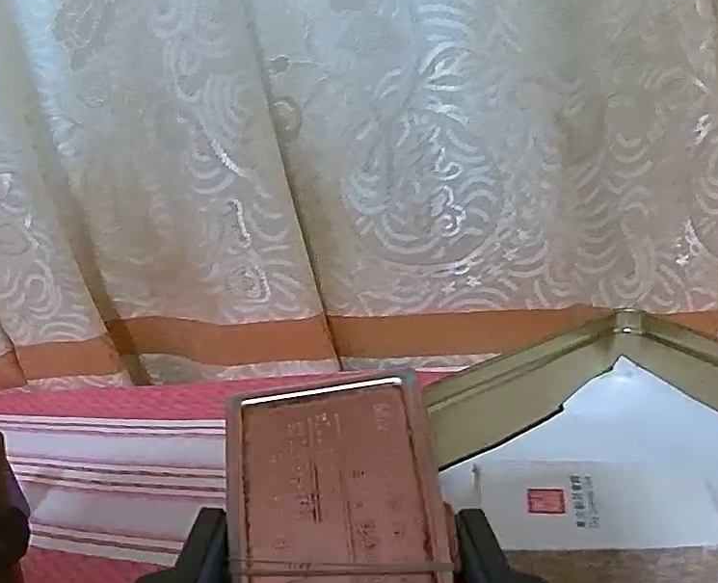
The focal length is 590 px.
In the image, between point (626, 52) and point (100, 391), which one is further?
point (100, 391)

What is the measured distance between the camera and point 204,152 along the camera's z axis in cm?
32.8

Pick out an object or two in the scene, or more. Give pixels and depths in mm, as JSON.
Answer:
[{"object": "copper case", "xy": [346, 566], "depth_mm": 98}]

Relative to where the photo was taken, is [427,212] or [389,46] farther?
[427,212]

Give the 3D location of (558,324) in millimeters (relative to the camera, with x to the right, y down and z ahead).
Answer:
(127, 19, 362)

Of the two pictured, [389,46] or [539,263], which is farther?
[539,263]

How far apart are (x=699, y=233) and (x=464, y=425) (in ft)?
0.674

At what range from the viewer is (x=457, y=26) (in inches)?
11.48

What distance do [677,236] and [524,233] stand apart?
0.336 ft

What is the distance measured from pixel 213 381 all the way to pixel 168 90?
0.198 meters

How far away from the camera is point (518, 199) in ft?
1.083

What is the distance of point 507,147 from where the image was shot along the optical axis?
1.042 feet

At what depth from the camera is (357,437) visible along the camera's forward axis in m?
0.117

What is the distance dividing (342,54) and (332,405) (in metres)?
0.251

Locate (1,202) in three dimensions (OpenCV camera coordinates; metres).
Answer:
(-0.233, -0.066, 0.338)

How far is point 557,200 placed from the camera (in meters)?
0.330

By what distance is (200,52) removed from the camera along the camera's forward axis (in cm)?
30.2

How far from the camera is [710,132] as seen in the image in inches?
11.88
